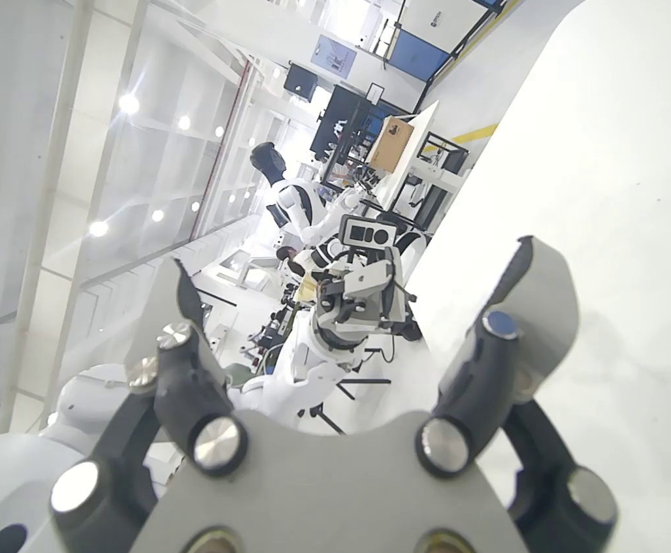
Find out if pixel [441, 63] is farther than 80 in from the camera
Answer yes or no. yes
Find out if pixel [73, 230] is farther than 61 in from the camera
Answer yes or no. yes
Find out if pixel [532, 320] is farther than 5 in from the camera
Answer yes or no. no
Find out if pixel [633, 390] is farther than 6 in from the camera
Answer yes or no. yes
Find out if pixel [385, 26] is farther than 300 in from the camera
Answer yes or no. no
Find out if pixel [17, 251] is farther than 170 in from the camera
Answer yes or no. no
